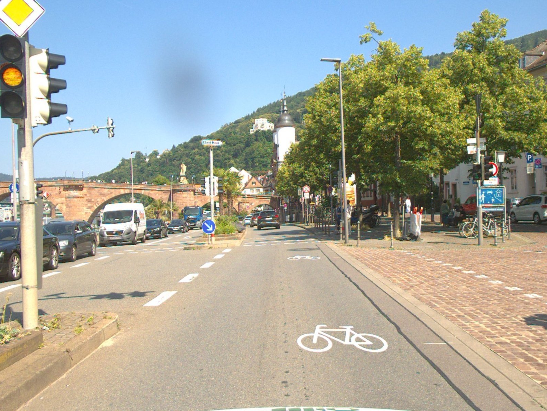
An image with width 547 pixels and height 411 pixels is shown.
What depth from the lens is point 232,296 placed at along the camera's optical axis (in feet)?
32.0

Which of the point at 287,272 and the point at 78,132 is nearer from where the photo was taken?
the point at 287,272

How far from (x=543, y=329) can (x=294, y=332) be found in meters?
2.97

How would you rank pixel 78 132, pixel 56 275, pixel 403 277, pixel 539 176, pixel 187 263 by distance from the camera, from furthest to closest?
pixel 539 176 → pixel 78 132 → pixel 187 263 → pixel 56 275 → pixel 403 277

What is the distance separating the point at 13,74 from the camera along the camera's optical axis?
236 inches

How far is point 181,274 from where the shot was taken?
13.6 m

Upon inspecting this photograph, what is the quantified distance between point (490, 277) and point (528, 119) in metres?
20.3

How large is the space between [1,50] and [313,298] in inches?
225

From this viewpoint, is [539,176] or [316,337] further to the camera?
[539,176]

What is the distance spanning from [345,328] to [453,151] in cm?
1953

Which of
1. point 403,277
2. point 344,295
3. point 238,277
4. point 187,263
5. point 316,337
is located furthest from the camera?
point 187,263

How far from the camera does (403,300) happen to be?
28.7 ft

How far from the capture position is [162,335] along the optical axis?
262 inches

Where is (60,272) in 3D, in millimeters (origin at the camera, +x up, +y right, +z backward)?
(-1935, -6440, -16879)

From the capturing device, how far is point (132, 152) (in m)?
49.7

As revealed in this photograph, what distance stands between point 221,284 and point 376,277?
326cm

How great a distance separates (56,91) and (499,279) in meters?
8.31

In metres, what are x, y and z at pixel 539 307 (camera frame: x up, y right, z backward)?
(-1.39, 3.84, -7.89)

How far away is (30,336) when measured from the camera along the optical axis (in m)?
5.31

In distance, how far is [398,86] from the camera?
21745 millimetres

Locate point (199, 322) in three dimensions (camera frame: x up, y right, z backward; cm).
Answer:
(-149, -98, -738)

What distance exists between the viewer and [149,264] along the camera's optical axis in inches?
677
